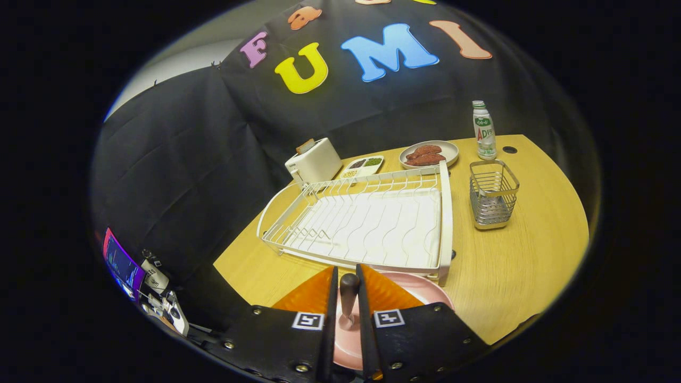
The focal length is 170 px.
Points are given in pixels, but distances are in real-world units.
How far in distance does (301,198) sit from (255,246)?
0.790 ft

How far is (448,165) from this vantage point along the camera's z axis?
1.377 feet

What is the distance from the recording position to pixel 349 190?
1.782ft

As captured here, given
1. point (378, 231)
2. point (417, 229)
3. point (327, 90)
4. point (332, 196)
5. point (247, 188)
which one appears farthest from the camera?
point (247, 188)

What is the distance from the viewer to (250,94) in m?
0.761

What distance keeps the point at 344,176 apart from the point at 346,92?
17.73 inches

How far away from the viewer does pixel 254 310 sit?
63 millimetres

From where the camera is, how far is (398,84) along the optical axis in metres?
0.535

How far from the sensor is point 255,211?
1.023m

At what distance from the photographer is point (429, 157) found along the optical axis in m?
0.489

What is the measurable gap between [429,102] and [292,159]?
59.9 cm

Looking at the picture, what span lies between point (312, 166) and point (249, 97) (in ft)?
2.570

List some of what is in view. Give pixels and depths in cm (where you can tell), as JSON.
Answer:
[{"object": "lit screen", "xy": [123, 264]}, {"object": "small bottle", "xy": [484, 131], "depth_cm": 31.5}, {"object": "white toaster", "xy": [314, 160], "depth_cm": 59.8}, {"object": "white dish rack", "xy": [373, 223], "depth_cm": 36.3}, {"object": "pink plate", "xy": [420, 290]}, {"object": "wire basket", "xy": [493, 194]}]

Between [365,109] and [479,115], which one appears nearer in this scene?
[479,115]

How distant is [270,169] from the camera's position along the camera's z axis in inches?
43.32

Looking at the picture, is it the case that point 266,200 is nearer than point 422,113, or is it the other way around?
point 422,113

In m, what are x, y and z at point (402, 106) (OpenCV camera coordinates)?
(0.233, -0.433, 0.591)

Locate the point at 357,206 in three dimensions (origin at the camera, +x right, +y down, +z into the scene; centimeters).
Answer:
(3.2, 2.2, 44.1)
